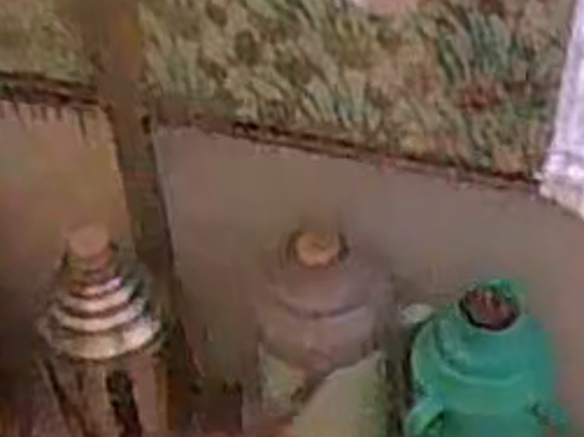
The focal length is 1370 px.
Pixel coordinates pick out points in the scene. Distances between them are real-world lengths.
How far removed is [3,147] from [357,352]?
17.18 inches

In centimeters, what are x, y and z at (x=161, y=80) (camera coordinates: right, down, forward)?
(-13.2, -14.0, 139.6)

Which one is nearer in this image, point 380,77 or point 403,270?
point 380,77

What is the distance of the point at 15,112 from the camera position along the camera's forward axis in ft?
4.68

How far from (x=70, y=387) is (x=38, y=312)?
0.09 metres

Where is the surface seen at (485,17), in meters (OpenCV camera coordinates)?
(0.179, -0.187, 1.261)

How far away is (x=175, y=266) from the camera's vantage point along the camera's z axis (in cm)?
146.9

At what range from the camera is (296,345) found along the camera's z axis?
4.926ft

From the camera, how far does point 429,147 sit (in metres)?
1.37

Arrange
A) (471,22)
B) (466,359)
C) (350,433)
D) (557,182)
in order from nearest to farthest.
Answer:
(557,182), (471,22), (466,359), (350,433)

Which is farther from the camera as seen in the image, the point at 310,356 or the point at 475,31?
the point at 310,356

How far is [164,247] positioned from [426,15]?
1.303 feet

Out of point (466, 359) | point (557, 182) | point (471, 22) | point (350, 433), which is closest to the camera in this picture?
point (557, 182)

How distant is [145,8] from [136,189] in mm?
199

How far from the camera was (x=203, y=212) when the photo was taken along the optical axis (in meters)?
1.46

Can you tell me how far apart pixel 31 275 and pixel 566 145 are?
0.94 meters

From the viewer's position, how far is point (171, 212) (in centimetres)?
145.5

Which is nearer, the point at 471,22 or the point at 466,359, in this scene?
the point at 471,22

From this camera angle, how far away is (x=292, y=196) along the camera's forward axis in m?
1.42

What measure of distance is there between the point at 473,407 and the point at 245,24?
0.47m

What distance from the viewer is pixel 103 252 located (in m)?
1.44

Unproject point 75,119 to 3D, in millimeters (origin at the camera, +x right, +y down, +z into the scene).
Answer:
(-223, -103, 1431)

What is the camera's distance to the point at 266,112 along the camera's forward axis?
4.622 feet
